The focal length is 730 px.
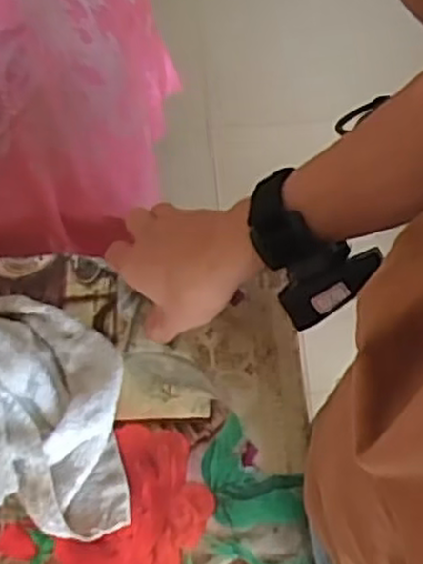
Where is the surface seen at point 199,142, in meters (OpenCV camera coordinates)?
(-0.025, -0.294, 1.519)

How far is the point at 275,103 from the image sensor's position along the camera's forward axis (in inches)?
62.98

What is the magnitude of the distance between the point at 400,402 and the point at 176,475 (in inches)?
9.30

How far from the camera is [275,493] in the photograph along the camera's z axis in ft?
1.729

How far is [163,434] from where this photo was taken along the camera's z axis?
1.801ft

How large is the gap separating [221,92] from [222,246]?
1165mm

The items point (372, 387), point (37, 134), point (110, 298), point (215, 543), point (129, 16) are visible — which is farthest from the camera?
point (129, 16)

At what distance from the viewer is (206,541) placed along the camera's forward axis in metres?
0.522

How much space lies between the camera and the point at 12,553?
528 millimetres

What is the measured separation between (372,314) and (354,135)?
0.369 ft

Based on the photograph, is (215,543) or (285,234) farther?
(215,543)

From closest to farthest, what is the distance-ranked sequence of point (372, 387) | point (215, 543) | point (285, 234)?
1. point (372, 387)
2. point (285, 234)
3. point (215, 543)

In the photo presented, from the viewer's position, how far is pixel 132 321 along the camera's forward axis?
1.888 ft

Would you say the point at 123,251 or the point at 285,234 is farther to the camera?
the point at 123,251

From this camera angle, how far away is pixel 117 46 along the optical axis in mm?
979

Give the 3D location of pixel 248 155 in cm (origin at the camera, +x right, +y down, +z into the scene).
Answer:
(7.9, -27.1, 154.9)

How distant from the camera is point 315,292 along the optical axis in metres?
0.458

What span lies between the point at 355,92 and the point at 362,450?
1419 millimetres

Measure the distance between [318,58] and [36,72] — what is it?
0.942 meters

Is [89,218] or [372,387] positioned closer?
[372,387]

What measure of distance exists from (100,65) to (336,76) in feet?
2.807

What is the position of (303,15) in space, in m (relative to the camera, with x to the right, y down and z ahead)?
(0.217, -0.629, 1.658)

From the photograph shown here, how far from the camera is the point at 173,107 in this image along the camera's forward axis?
149.6 cm
